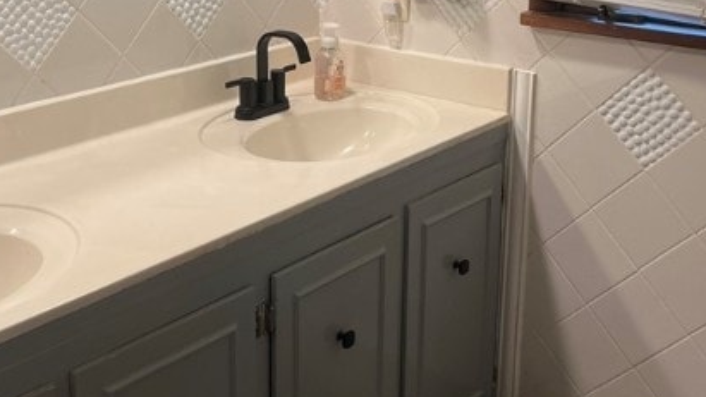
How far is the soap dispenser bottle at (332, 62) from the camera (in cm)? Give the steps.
Edge pixels: (330, 23), (330, 101)
Physical size ~ 18.9 cm
Size in pixels = 101 - 23 = 78 px
Focal length ~ 940 px
Distance from the camera = focal length * physical size / size in pixels = 940 * 18.9 / 78 = 227.8 cm
